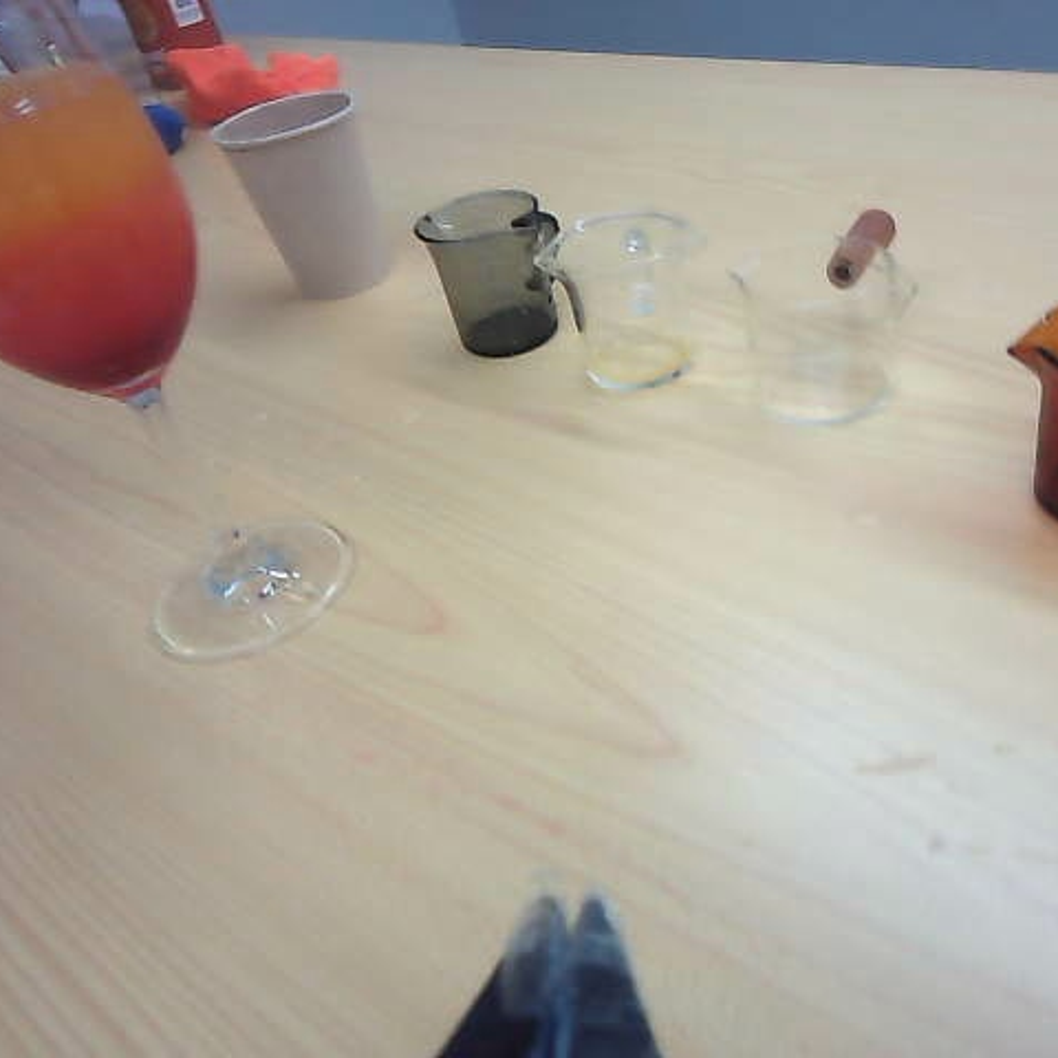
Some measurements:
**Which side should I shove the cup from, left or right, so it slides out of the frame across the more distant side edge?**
Left.

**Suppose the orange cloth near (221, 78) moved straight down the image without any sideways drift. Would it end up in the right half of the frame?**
No.

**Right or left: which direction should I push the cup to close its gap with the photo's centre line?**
Right.

